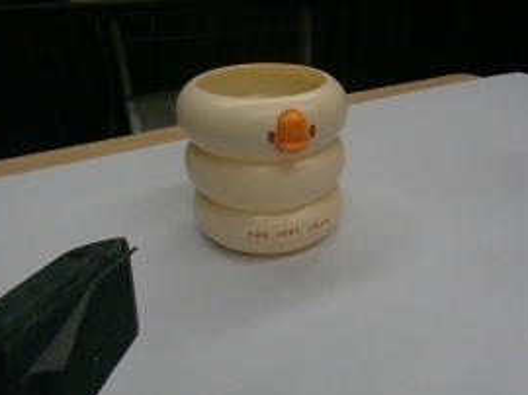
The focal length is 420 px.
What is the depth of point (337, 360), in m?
0.20
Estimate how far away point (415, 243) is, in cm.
28.0
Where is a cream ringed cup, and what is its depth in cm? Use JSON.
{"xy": [263, 155], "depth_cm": 22.6}
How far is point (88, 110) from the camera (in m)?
1.64
